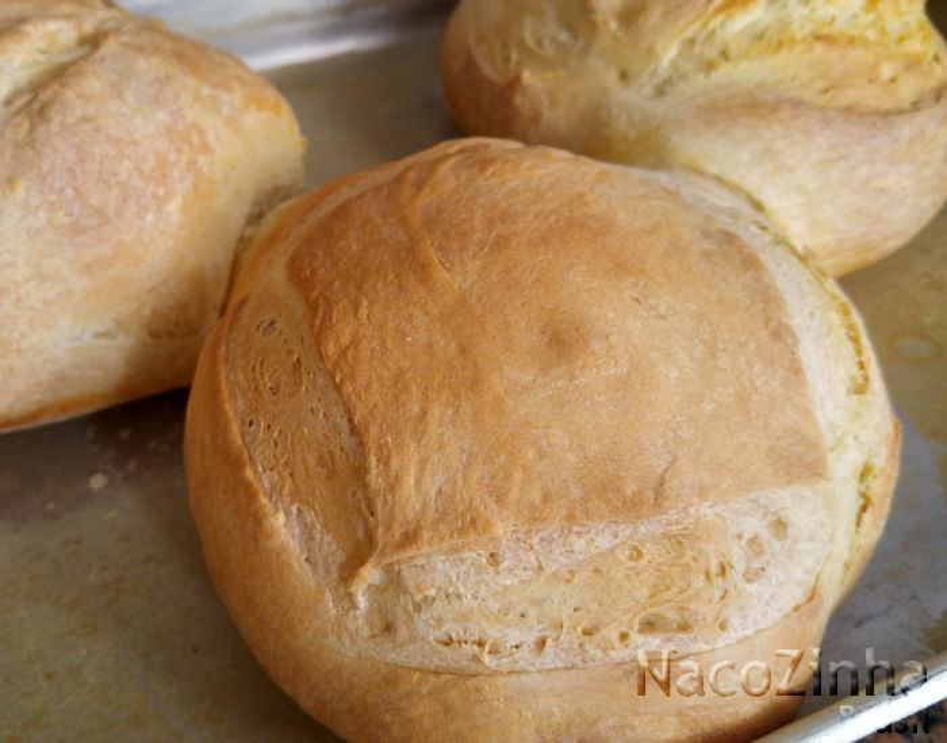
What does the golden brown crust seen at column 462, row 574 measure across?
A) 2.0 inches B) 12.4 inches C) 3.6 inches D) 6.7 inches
D)
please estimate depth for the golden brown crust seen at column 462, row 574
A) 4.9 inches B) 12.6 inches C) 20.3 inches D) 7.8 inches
B)
